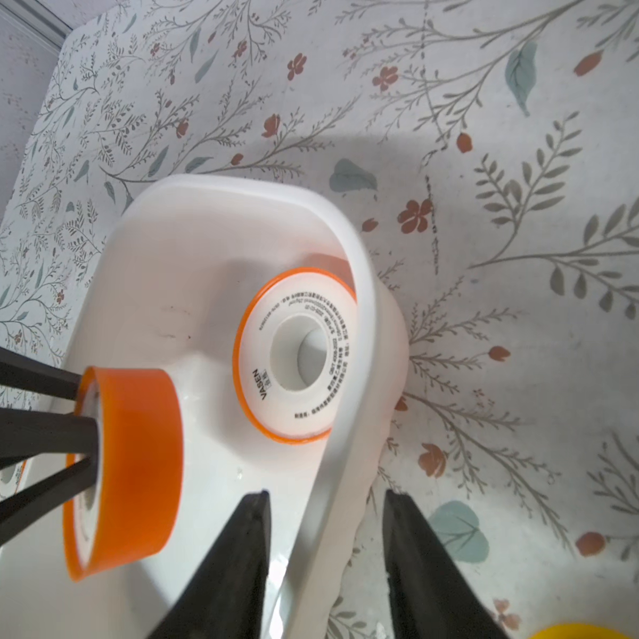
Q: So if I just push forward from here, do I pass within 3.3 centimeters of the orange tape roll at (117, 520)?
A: No
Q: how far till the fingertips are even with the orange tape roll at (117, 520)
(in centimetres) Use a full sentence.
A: The forward offset of the orange tape roll at (117, 520) from the gripper's fingertips along the approach axis is 1.8 centimeters.
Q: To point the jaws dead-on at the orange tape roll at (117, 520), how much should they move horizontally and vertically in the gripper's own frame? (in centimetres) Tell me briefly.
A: Go 7.3 centimeters left and 2.8 centimeters down.
